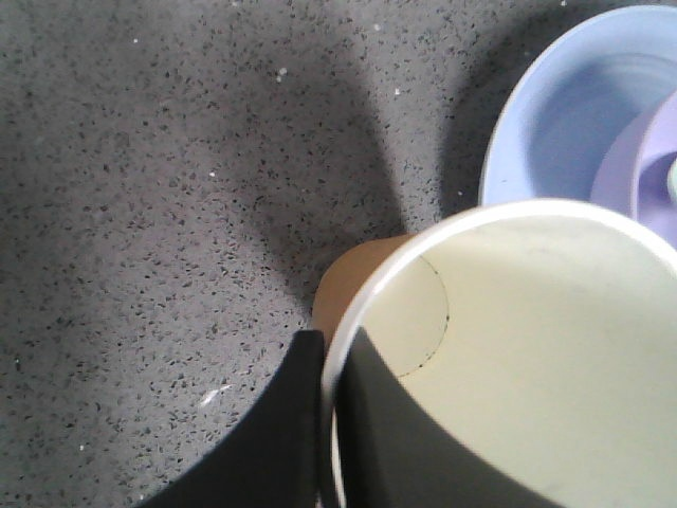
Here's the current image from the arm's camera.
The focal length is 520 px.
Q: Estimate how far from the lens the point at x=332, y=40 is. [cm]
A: The camera sees the point at x=332, y=40 at a depth of 25.2 centimetres.
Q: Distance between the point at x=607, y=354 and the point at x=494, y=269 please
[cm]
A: Between the point at x=607, y=354 and the point at x=494, y=269, the distance is 4.2 centimetres.
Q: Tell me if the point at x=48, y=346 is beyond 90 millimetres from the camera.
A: Yes
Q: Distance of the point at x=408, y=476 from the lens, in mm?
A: The point at x=408, y=476 sits 64 millimetres from the camera.
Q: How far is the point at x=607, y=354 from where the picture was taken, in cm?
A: Measured from the camera, the point at x=607, y=354 is 13.0 centimetres away.
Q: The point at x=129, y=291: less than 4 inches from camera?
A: No
